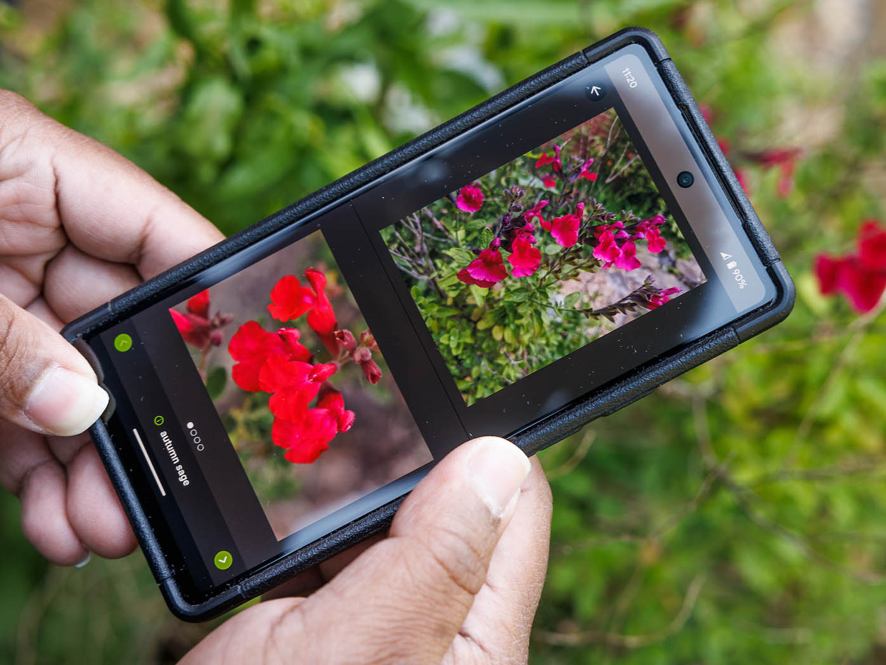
1. Camera-to-red flower in background near [865, 266] range?
a: 0.261 m
b: 0.562 m
a
2. Checking: how far is the smartphone near [428, 320] from my camera right now?
a: 0.219 m
b: 0.445 m
a
3. How much more distant than the point at [533, 509] is the point at [842, 492]?
a: 0.072 m
b: 0.046 m
c: 0.019 m
d: 0.029 m
a
4. What's the depth of the black phone case near [524, 436] in this frame?
a: 0.341 m
b: 0.542 m
c: 0.214 m
c
5. Range to the point at [196, 395]?
a: 0.322 m
b: 0.224 m
c: 0.668 m
d: 0.464 m
b
6. How far away does the point at [175, 295] sit from the point where this was shot?
a: 0.228 m
b: 0.109 m
a
7. In the actual world, the red flower in background near [865, 266] is how far from the black phone case near [524, 436]?
a: 0.112 m
b: 0.074 m
a
